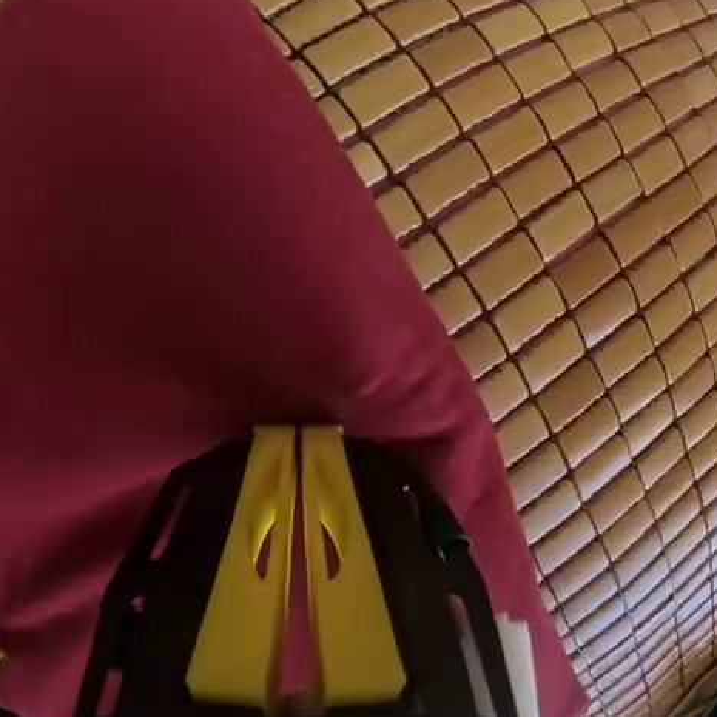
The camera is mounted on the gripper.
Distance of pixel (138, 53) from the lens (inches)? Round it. 5 inches
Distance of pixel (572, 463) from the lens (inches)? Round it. 7 inches
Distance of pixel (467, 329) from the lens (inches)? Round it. 7 inches
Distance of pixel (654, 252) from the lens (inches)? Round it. 7 inches
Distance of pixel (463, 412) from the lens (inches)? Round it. 6 inches
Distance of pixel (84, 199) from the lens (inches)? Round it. 5 inches
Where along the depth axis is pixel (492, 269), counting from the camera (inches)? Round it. 7 inches
